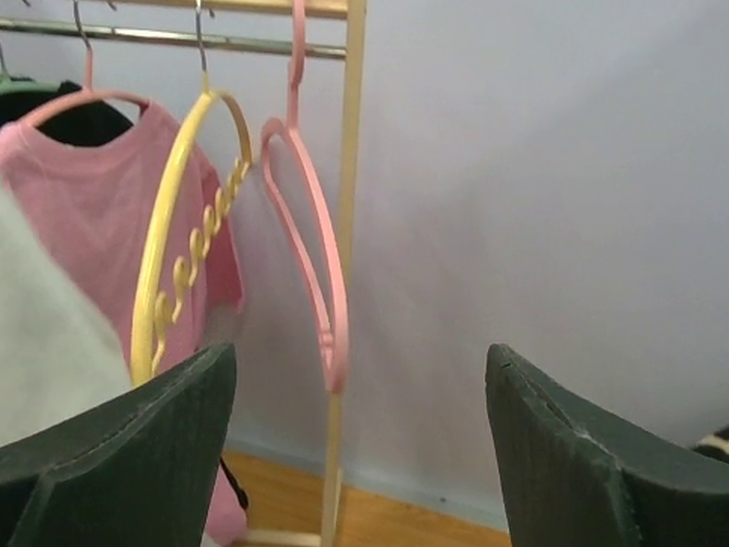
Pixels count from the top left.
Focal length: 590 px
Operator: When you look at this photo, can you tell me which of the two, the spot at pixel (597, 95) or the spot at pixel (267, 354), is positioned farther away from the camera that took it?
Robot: spot at pixel (267, 354)
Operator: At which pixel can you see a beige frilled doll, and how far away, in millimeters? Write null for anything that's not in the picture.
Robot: null
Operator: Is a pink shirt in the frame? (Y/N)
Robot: Y
